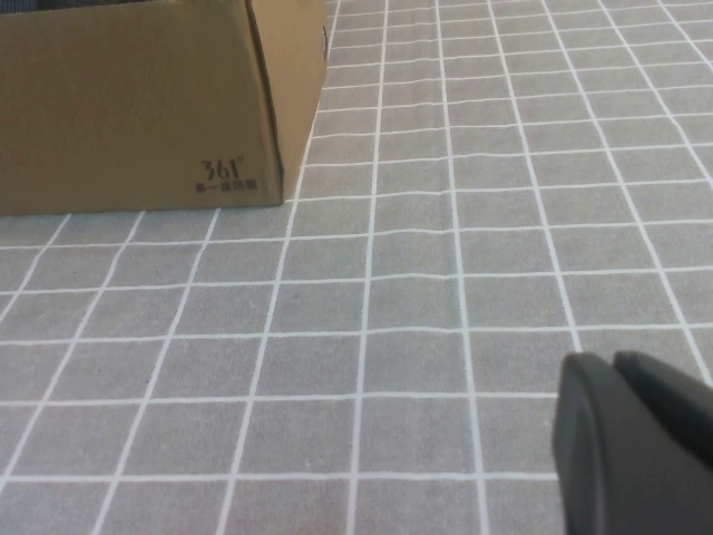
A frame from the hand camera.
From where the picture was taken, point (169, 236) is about 398 mm away.
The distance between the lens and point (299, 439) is 277 mm.
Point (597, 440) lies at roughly 88 mm from the camera.
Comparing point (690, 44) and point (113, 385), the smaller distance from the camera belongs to point (113, 385).
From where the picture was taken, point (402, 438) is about 272 mm away.
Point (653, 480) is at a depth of 75 mm.
